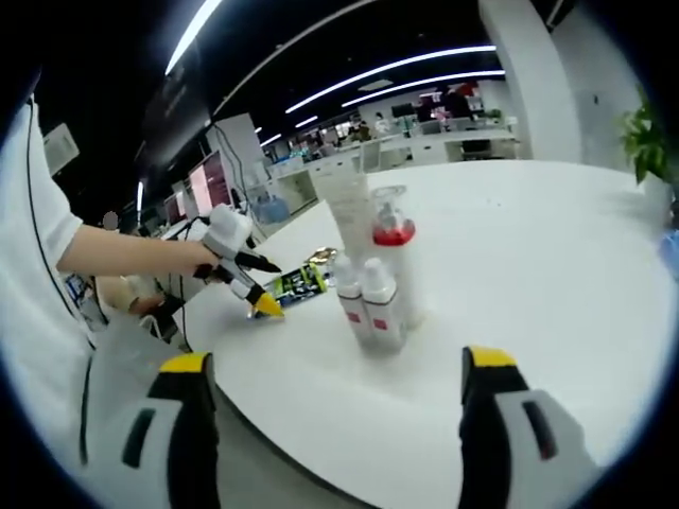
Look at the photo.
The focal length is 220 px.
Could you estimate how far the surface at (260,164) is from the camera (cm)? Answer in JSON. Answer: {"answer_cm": 373.5}
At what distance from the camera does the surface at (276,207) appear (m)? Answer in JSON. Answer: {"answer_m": 3.589}
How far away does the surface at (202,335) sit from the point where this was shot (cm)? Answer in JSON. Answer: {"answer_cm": 37.4}
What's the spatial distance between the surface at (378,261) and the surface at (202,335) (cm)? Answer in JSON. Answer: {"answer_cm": 39.8}
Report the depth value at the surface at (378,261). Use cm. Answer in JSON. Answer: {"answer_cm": 19.3}
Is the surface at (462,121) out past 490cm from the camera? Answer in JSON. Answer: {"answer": false}
